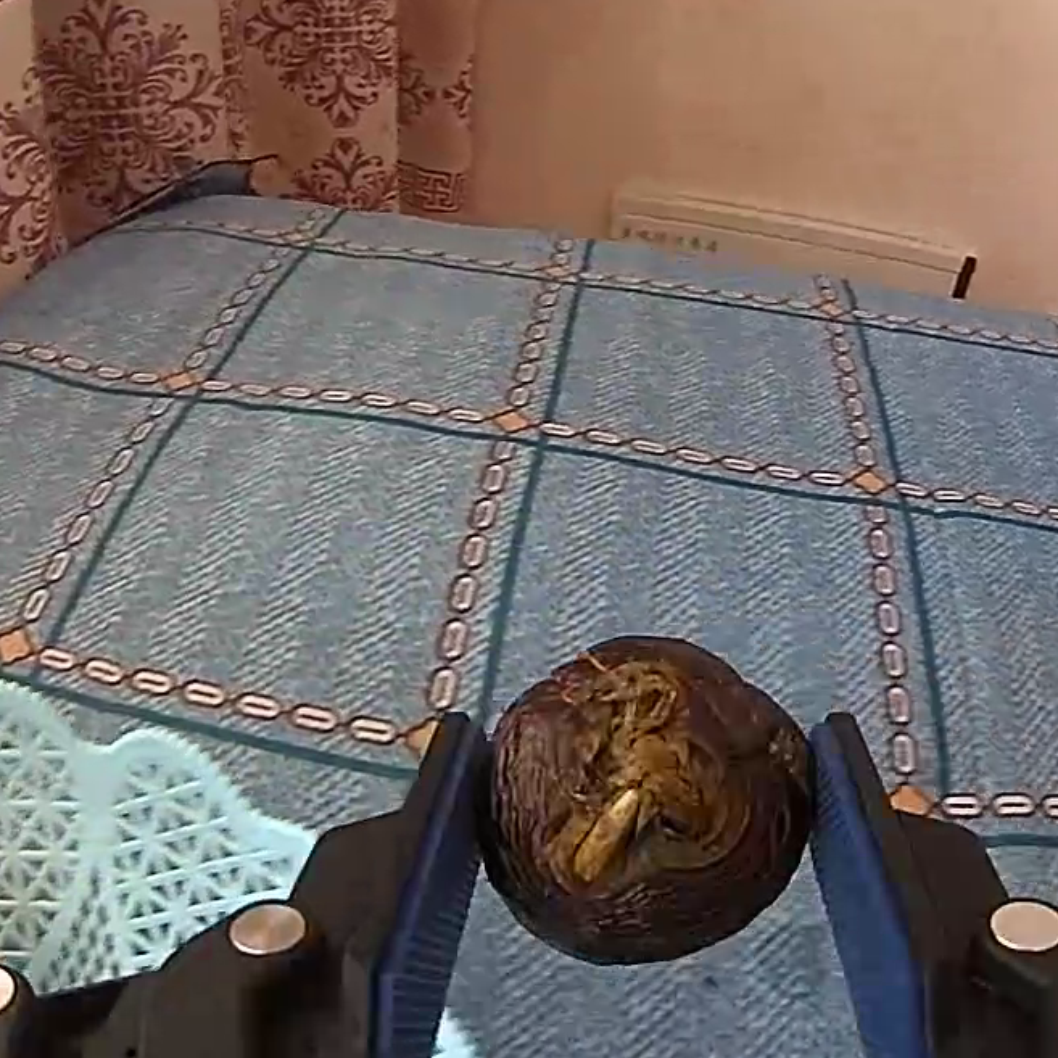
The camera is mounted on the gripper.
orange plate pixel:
Not in the image.
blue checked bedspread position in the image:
[971, 533]
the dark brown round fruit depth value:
4 inches.
